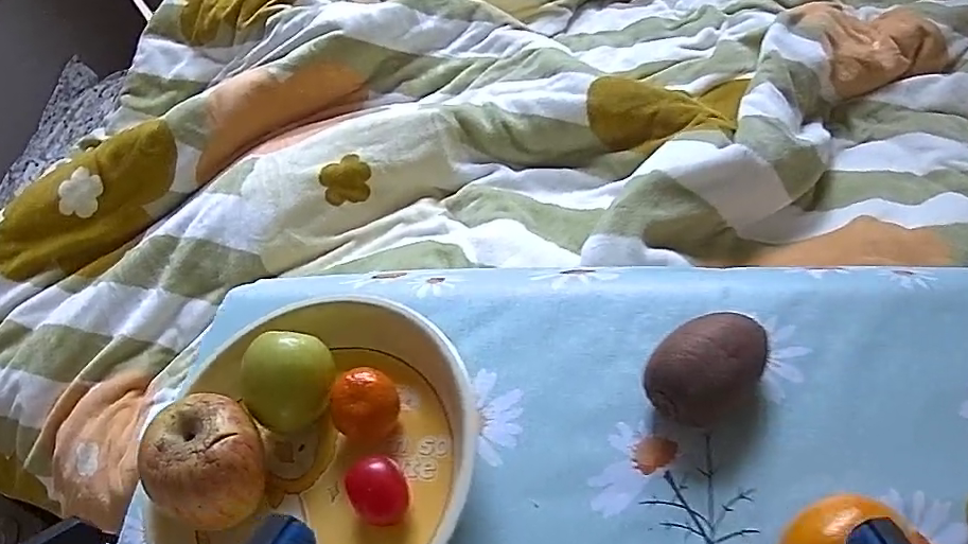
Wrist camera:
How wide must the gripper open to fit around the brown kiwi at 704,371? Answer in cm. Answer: 4.6 cm
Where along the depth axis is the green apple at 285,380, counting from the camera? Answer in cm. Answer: 31.4 cm
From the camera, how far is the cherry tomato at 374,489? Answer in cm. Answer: 29.0 cm
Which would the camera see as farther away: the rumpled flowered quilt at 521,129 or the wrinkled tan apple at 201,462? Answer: the rumpled flowered quilt
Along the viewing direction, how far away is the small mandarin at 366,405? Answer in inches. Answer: 12.2 in
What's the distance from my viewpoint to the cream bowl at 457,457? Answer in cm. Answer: 30.1 cm
